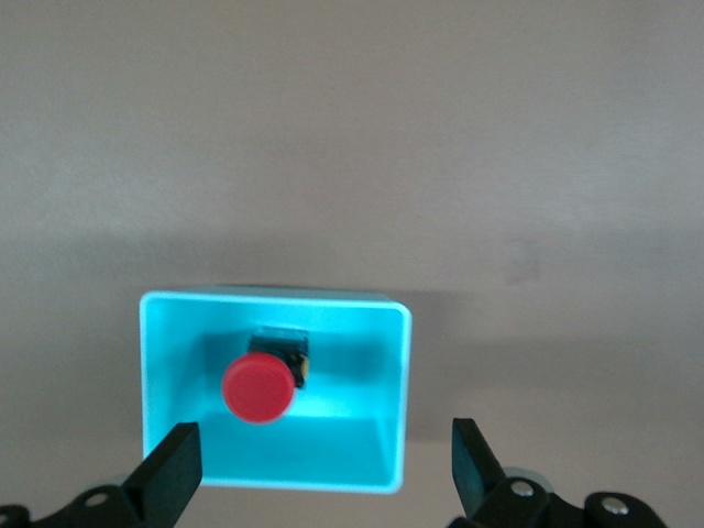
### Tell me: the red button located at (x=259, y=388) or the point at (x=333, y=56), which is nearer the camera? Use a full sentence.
Between the point at (x=333, y=56) and the red button located at (x=259, y=388), the nearer to the camera turns out to be the red button located at (x=259, y=388).

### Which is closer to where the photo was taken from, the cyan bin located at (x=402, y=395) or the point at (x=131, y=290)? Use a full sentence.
Checking the cyan bin located at (x=402, y=395) against the point at (x=131, y=290), the one with less depth is the cyan bin located at (x=402, y=395).

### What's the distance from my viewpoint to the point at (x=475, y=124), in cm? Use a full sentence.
The camera is separated from the point at (x=475, y=124) by 27.9 cm.

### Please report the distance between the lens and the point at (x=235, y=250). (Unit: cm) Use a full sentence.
From where the picture was taken, the point at (x=235, y=250) is about 29.2 cm away.

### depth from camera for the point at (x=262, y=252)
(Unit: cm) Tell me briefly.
The depth of the point at (x=262, y=252) is 29.2 cm.

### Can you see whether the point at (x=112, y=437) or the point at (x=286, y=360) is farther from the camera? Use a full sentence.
In this photo, of the point at (x=112, y=437) and the point at (x=286, y=360), the more distant one is the point at (x=112, y=437).

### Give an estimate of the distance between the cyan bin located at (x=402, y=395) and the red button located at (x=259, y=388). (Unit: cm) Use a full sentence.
Between the cyan bin located at (x=402, y=395) and the red button located at (x=259, y=388), the distance is 7.8 cm.

